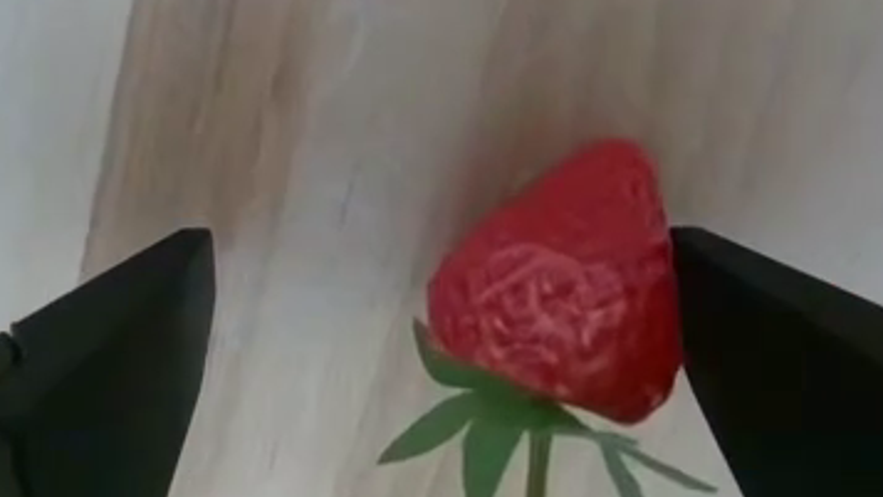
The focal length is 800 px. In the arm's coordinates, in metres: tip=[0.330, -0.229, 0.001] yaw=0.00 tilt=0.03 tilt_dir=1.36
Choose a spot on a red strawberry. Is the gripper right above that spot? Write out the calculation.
Red strawberry: at (562, 288)
Spot straight below the gripper: (446, 271)
Error right in the picture ≈ 0.011 m
Error up in the picture ≈ 0.007 m (measured parallel to the ground, though from here the point appears below the landing spot)
Picture right, in the arm's axes = (cos(yaw), sin(yaw)) = (cos(0.00), sin(0.00)) = (1.000, 0.000)
Picture up, in the arm's axes = (-sin(yaw), cos(yaw)) = (0.000, 1.000)
Move = error right × picture right + error up × picture up = 0.011 × (1.000, 0.000) + 0.007 × (0.000, 1.000) = (0.011, 0.007) m
Goal = tip + move = (0.330, -0.229) + (0.011, 0.007) = (0.341, -0.222) m
Length of the move = √(0.011² + 0.007²) = 0.013 m
Lined up (within 0.02 m)? 0.013 < 0.02, so yes
